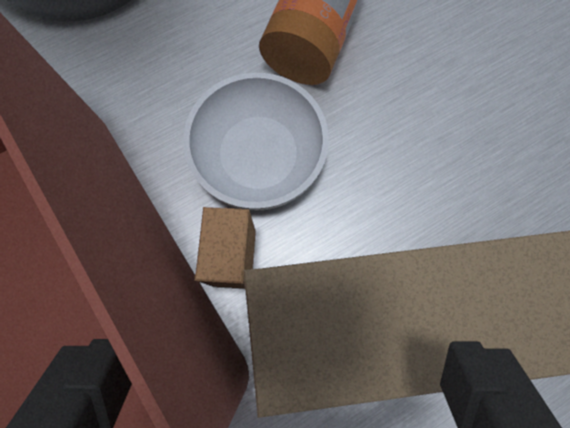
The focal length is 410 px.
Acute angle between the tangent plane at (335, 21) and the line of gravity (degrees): 45
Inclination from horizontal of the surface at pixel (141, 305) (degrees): 90
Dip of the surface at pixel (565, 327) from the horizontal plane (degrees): 0
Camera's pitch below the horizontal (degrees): 76
